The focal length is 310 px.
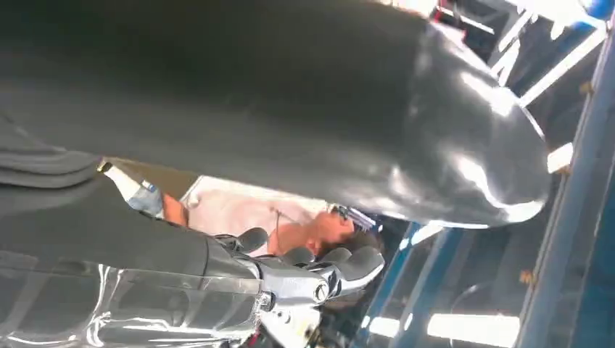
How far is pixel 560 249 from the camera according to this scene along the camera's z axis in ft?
7.000

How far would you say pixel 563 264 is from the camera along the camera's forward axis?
2107 millimetres
